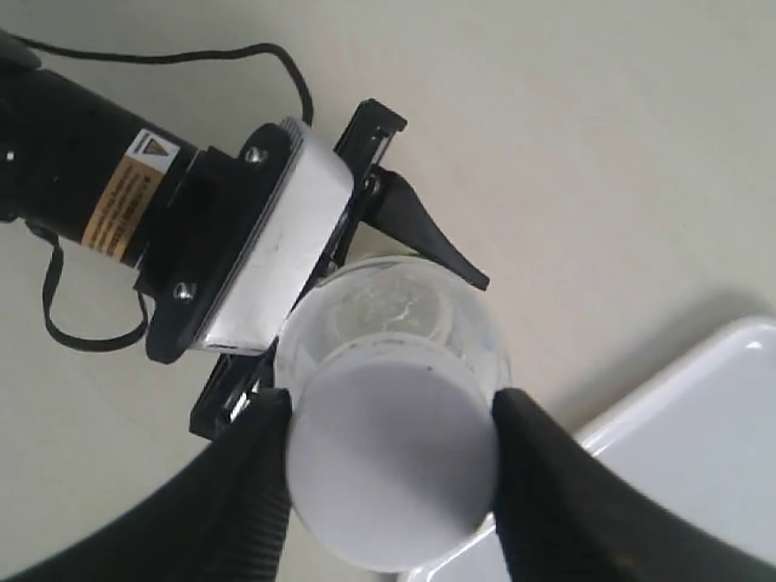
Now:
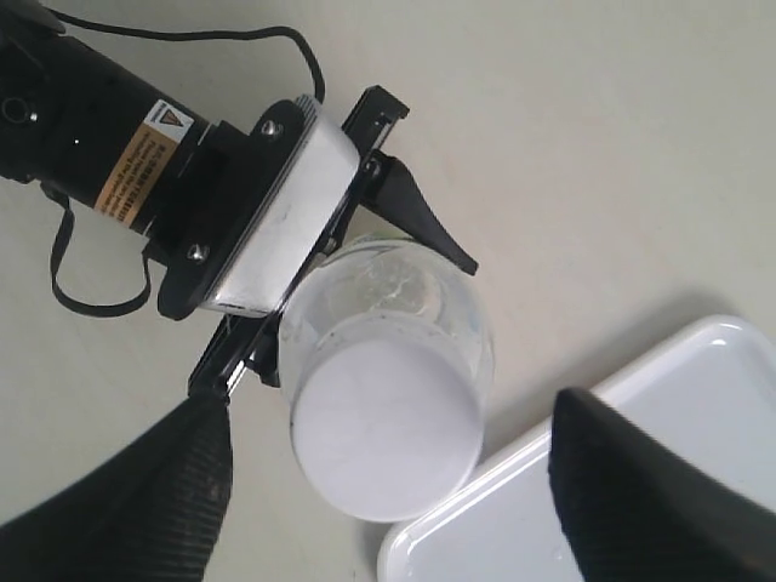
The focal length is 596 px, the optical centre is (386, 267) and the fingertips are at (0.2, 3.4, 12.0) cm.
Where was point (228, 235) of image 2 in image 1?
[217, 270]
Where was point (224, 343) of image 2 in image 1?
[225, 377]
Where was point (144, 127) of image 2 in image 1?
[127, 160]
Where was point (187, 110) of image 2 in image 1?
[173, 137]
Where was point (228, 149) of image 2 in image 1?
[216, 176]
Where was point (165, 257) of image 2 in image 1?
[154, 294]
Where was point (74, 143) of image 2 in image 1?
[54, 181]
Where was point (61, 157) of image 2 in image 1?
[42, 194]
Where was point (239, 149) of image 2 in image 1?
[227, 176]
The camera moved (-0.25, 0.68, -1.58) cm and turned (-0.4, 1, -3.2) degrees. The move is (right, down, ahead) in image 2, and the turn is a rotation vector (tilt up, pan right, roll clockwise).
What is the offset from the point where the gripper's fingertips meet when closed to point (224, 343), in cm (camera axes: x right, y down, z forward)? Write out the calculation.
Match in image 1: (225, 377)
Lens distortion: small
Without the rotation = (225, 377) rotated by (0.4, -1, 3.2) degrees = (208, 364)
Shift in y = 364 − 343 = 21 px
Pixels from centre = 364 − 267 = 97 px
Depth = (focal length × move down − pixels from centre × move ahead) / shift = (596 × 0.68 − 97 × (-1.58)) / 21 = (405.28 − (-153.26)) / 21 = 558.54 / 21 = 26.6 cm
Right of the camera = (x − centre x) × depth / focal length = (224 − 386) × 26.6 / 596 = -7.2 cm
Down from the camera = (y − centre y) × depth / focal length = (343 − 267) × 26.6 / 596 = 3.4 cm
Offset = (right, down, depth) − fingertips = (-7.2, 3.4, 26.6) − (0.2, 3.4, 12.0) = (-7.4, 0.0, 14.6) cm
Between the fingers? no
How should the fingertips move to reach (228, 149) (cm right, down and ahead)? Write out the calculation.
Match in image 1: (216, 176)
Lens distortion: small
Without the rotation = (216, 176) rotated by (0.4, -1, 3.2) degrees = (210, 162)
Shift in x = 210 − 228 = -18 px
Pixels from centre = 210 − 386 = -176 px
Depth = (focal length × move right − pixels from centre × move ahead) / shift = (596 × (-0.25) − (-176) × (-1.58)) / (-18) = (-149 − 278.08) / (-18) = -427.08 / (-18) = 23.7 cm
Right of the camera = (x − centre x) × depth / focal length = (228 − 386) × 23.7 / 596 = -6.3 cm
Down from the camera = (y − centre y) × depth / focal length = (149 − 267) × 23.7 / 596 = -4.7 cm
Offset = (right, down, depth) − fingertips = (-6.3, -4.7, 23.7) − (0.2, 3.4, 12.0) = (-6.5, -8.1, 11.7) cm
Between the fingers? no
